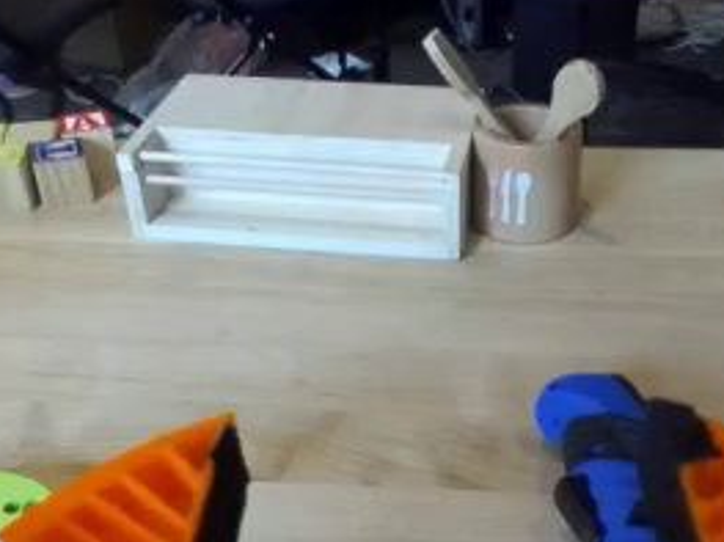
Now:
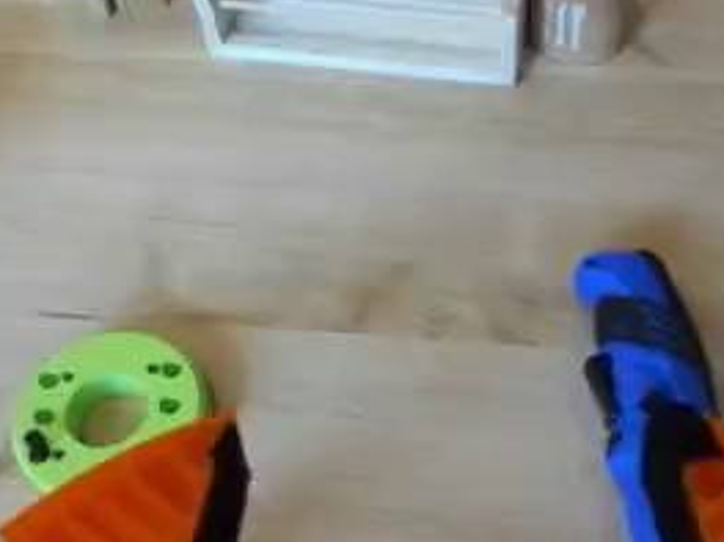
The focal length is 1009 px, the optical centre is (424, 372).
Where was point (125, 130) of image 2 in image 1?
[28, 299]
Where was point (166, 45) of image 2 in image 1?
[89, 231]
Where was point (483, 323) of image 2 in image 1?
[429, 469]
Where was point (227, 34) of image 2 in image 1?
[154, 215]
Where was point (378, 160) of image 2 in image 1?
[310, 322]
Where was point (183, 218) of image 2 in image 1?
[80, 375]
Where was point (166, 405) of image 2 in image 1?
out of view
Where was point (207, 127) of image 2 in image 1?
[122, 296]
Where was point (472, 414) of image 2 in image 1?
out of view
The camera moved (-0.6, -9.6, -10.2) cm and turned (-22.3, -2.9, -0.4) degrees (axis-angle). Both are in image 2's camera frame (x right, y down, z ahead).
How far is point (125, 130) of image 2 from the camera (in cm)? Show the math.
Same point in image 1: (28, 299)
Lens distortion: small
Without the rotation = (28, 299) rotated by (22.3, 2.9, 0.4) degrees = (48, -127)
Disparity in y = -127 − 130 = -257 px
Pixels from centre = -127 − 372 = -499 px
Depth = (focal length × move down − pixels from centre × move ahead) / disparity = (1009 × (-9.6) − (-499) × (-10.2)) / (-257) = (-9686.4 − 5089.8) / (-257) = -14776.2 / (-257) = 57.5 cm
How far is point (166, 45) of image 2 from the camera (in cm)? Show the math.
Same point in image 1: (89, 231)
Lens distortion: small
Without the rotation = (89, 231) rotated by (22.3, 2.9, 0.4) degrees = (104, -213)
Disparity in y = -213 − 45 = -258 px
Pixels from centre = -213 − 372 = -585 px
Depth = (focal length × move down − pixels from centre × move ahead) / disparity = (1009 × (-9.6) − (-585) × (-10.2)) / (-258) = (-9686.4 − 5967) / (-258) = -15653.4 / (-258) = 60.7 cm
